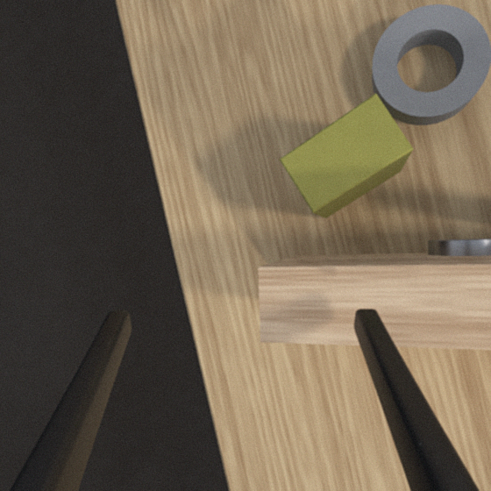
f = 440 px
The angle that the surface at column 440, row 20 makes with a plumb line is 90°.
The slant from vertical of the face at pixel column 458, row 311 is 90°.
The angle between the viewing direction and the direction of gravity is 15°.
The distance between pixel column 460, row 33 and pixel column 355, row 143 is 9.5 cm.
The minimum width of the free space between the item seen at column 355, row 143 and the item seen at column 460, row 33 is 1.2 cm.
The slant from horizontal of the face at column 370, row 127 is 0°.
